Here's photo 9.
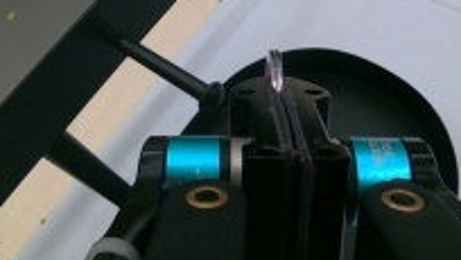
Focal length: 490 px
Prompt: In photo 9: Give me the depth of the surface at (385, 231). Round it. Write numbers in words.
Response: Seven centimetres.

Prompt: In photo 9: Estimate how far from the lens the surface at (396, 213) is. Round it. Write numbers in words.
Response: Seven centimetres.

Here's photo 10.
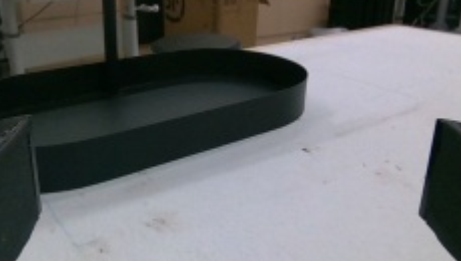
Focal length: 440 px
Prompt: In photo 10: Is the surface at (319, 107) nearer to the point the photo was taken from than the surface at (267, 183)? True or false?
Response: False.

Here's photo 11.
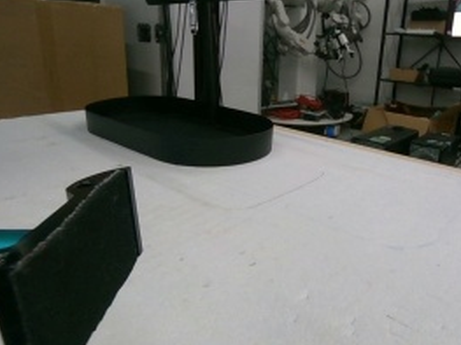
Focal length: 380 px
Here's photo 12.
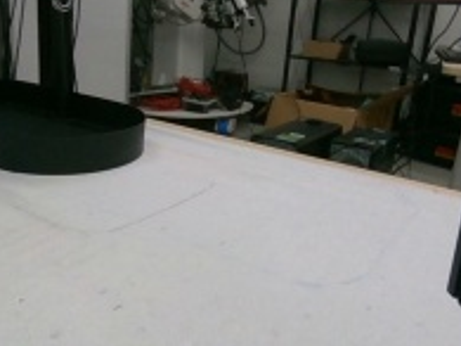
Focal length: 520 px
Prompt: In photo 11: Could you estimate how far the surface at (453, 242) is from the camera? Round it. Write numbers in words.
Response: Twenty-five centimetres.

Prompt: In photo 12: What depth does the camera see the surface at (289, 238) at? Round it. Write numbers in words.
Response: Thirty-one centimetres.

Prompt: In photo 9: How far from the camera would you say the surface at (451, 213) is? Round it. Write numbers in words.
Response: Seven centimetres.

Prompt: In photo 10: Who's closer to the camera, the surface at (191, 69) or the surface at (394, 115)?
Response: The surface at (394, 115).

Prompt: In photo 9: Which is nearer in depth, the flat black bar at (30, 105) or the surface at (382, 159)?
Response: The surface at (382, 159).

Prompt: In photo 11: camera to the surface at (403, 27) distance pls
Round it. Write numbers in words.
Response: Three hundred seven centimetres.

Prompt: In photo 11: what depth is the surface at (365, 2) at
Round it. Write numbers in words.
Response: Three hundred twenty-five centimetres.

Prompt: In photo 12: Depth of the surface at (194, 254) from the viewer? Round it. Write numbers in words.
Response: Twenty-eight centimetres.

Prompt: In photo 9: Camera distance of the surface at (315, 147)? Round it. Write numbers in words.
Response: Nine centimetres.

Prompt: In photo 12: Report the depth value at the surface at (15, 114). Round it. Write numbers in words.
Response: Fifty-four centimetres.

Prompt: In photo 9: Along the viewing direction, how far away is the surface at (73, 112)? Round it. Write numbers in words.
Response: Fifteen centimetres.

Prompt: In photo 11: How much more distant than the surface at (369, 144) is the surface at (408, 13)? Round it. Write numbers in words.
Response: One hundred forty-two centimetres.

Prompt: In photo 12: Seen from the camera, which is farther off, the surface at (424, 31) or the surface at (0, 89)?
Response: The surface at (424, 31).

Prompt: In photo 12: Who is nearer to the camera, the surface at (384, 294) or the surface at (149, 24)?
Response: The surface at (384, 294).

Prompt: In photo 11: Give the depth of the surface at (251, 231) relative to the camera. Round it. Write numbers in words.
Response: Twenty-seven centimetres.

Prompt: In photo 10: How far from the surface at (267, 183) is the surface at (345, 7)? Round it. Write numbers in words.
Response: Three hundred twenty-four centimetres.

